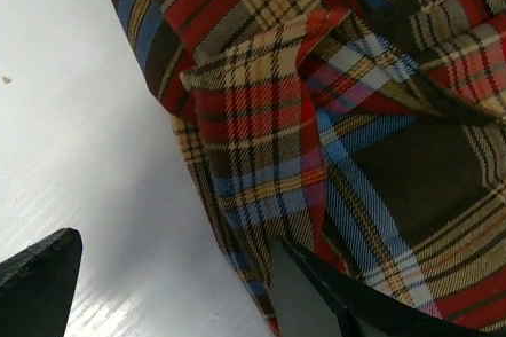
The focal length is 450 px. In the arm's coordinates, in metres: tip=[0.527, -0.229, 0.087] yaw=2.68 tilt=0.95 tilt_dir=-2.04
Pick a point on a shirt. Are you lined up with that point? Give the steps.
Shirt: pixel (374, 86)
Where the gripper would land if lowered straight down: (177, 238)
Error right in the image ≈ 0.068 m
Error up in the image ≈ 0.053 m
Image right, in the arm's axes = (cos(yaw), sin(yaw)) = (cos(2.68), sin(2.68)) = (-0.895, 0.445)
Image up, in the arm's axes = (-sin(yaw), cos(yaw)) = (-0.445, -0.895)
Move = error right * image right + error up * image up = 0.068 * (-0.895, 0.445) + 0.053 * (-0.445, -0.895) = (-0.084, -0.017) m
New position = tip + move = (0.527, -0.229) + (-0.084, -0.017) = (0.443, -0.246) m
Distance to move = sqrt((-0.084)^2 + (-0.017)^2) = 0.086 m
Lined up (within 0.02 m)? 0.086 >= 0.02, so no
